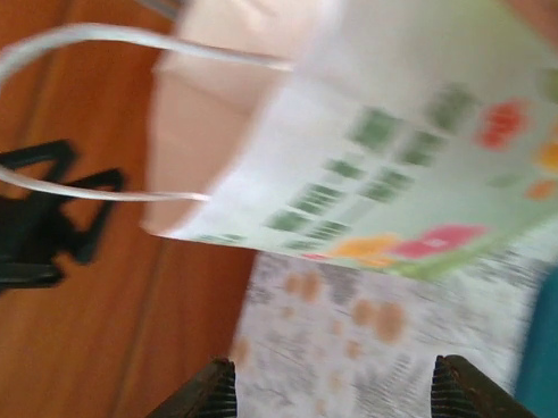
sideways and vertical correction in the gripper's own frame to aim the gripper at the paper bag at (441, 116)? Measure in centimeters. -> Right 4.9 centimeters; up 2.8 centimeters
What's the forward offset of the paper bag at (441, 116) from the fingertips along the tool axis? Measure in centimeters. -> 12.9 centimeters
